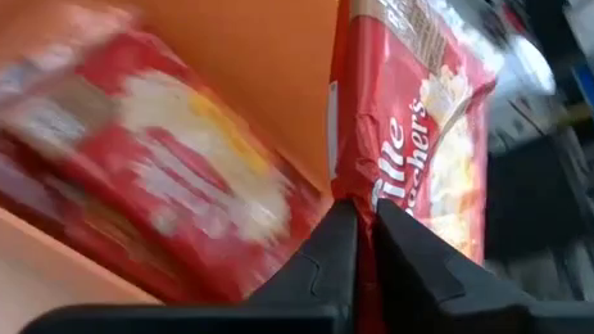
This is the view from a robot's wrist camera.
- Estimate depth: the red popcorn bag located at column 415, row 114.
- 4.8 in
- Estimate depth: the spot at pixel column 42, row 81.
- 7.9 in
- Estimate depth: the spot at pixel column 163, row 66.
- 9.8 in
